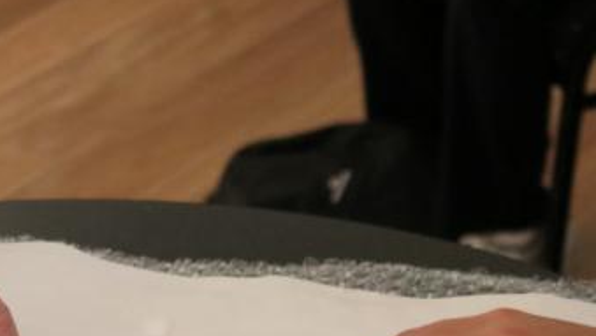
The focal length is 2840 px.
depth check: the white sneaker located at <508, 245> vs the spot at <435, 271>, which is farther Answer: Comparing how far the white sneaker located at <508, 245> and the spot at <435, 271> are from the camera, the farther is the white sneaker located at <508, 245>.
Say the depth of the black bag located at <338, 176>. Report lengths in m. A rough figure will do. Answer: The depth of the black bag located at <338, 176> is 4.4 metres.
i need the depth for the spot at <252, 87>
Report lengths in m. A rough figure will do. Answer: The z-distance from the camera to the spot at <252, 87> is 5.2 metres.
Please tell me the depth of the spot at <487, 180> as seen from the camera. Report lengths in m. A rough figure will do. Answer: Along the camera's viewing axis, the spot at <487, 180> is 4.3 metres out.
